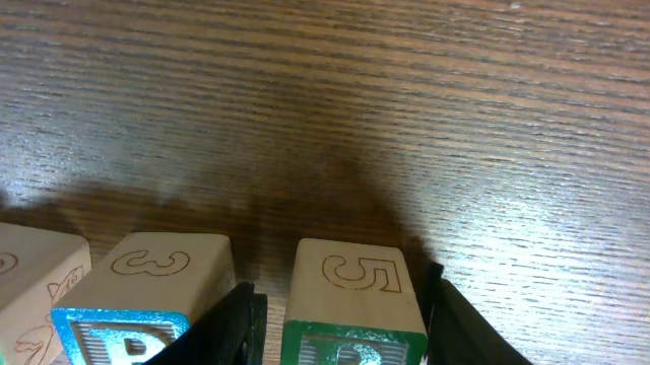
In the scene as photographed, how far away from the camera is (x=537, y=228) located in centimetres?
9.1

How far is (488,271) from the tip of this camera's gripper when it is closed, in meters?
0.050

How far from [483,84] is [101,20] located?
9.0cm

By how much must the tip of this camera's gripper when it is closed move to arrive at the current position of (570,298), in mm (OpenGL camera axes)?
(76, -1, -5)

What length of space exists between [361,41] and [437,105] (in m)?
0.024

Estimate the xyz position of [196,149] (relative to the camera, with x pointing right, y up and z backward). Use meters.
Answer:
(-0.033, 0.008, -0.086)

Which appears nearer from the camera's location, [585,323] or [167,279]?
[167,279]

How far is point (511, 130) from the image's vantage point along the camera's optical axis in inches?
3.19

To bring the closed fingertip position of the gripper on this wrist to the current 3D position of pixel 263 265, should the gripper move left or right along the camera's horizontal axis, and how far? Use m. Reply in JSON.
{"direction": "left", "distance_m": 0.017}

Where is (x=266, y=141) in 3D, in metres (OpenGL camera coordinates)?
(-0.014, 0.010, -0.084)

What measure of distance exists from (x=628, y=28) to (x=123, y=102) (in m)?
0.118

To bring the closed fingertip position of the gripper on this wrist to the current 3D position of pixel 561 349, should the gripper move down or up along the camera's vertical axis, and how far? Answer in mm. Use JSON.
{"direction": "down", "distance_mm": 21}

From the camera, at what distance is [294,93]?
0.260ft

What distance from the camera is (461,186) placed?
87 mm

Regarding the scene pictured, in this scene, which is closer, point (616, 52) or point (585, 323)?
point (616, 52)

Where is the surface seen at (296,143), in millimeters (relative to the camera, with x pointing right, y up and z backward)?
(-7, 10, -84)

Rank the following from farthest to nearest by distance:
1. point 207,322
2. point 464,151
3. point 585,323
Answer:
point 585,323 → point 464,151 → point 207,322

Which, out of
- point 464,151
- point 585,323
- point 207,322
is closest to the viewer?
point 207,322

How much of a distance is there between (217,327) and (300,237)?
37 millimetres

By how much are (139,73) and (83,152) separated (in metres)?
0.028

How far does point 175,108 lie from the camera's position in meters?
0.082

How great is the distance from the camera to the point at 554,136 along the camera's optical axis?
8.1 cm

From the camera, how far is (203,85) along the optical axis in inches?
3.11

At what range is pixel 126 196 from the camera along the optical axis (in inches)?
3.60

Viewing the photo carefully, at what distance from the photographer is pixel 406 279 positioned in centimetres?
8.3

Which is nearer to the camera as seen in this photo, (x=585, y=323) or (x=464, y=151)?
(x=464, y=151)
